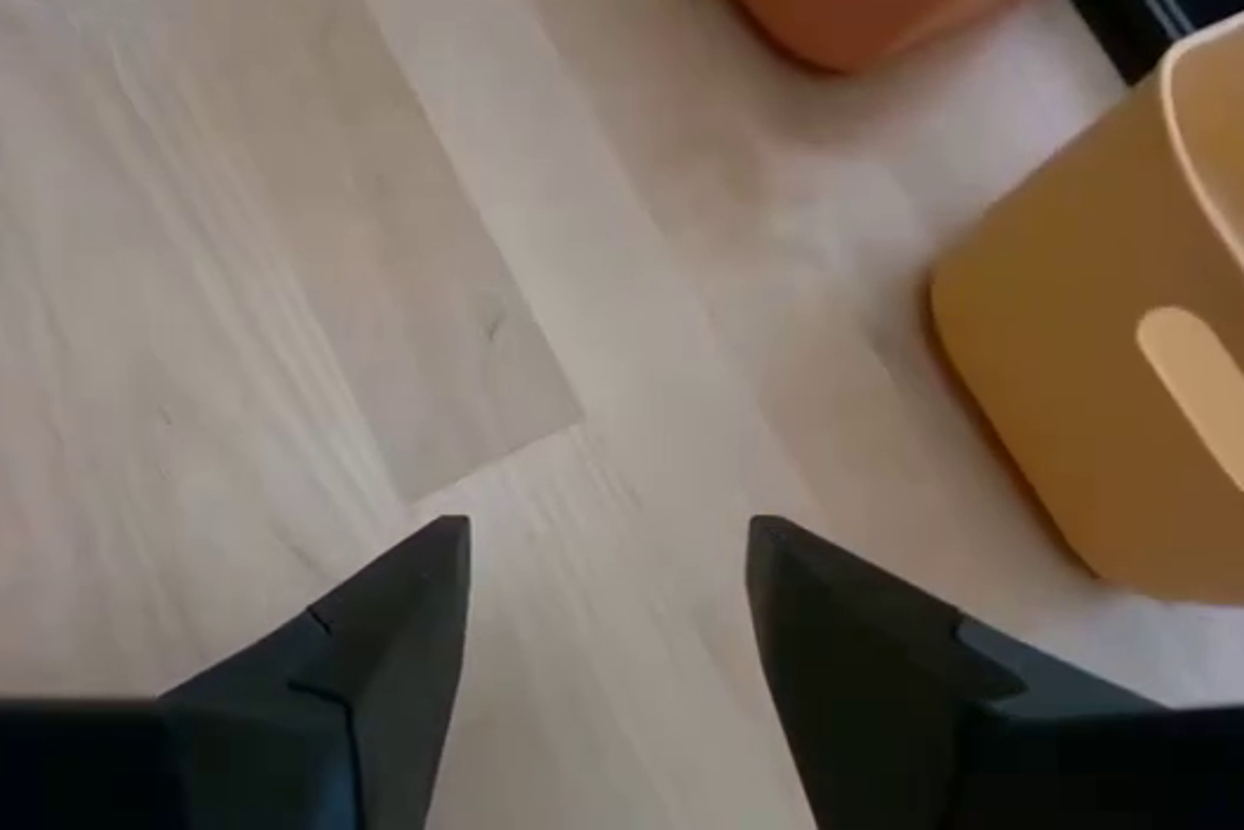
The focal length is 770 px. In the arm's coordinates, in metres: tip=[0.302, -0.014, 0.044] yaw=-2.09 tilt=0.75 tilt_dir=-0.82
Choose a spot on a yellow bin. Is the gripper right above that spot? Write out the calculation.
Yellow bin: at (1120, 337)
Where the gripper would land: (511, 588)
Error right in the image ≈ 0.132 m
Error up in the image ≈ 0.056 m
Image right, in the arm's axes = (cos(yaw), sin(yaw)) = (cos(-2.09), sin(-2.09)) = (-0.496, -0.868)
Image up, in the arm's axes = (-sin(yaw), cos(yaw)) = (0.868, -0.496)
Move = error right × image right + error up × image up = 0.132 × (-0.496, -0.868) + 0.056 × (0.868, -0.496) = (-0.017, -0.142) m
New position = tip + move = (0.302, -0.014) + (-0.017, -0.142) = (0.285, -0.156) m
Length of the move = √((-0.017)² + (-0.142)²) = 0.143 m
Lined up (within 0.02 m)? 0.143 ≥ 0.02, so no
